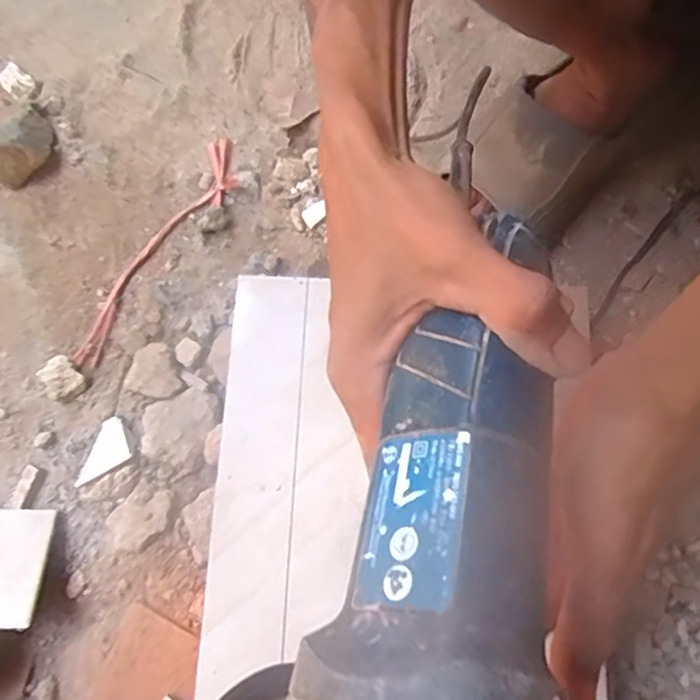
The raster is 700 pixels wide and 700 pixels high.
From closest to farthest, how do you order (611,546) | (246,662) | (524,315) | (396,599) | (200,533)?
(396,599)
(524,315)
(611,546)
(246,662)
(200,533)

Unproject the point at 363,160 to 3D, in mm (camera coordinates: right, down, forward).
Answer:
(6, -79, 245)

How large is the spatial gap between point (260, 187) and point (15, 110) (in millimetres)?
258

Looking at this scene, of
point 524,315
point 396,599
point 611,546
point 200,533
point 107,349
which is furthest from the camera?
point 107,349

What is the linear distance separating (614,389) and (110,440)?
43.9 cm

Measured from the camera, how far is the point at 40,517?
52.6 centimetres

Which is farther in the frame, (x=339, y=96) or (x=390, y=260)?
(x=339, y=96)

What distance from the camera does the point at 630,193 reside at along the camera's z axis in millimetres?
552

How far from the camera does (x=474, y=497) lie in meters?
0.180

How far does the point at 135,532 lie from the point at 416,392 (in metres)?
0.397

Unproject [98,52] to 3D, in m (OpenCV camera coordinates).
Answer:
(-0.268, -0.317, 0.629)

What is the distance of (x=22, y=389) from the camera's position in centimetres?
56.1

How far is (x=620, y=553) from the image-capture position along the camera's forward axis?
0.718ft

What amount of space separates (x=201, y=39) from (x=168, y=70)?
0.048 metres

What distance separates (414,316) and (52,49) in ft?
1.997

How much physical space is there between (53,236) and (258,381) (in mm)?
295

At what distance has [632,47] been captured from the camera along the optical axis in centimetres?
41.2

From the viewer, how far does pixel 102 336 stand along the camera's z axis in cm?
56.3

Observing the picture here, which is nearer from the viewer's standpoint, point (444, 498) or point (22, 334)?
point (444, 498)

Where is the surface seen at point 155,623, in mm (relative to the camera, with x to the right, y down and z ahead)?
(-168, 236, 509)

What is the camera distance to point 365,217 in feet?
0.784

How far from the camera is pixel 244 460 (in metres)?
0.437

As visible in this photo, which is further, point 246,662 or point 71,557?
point 71,557
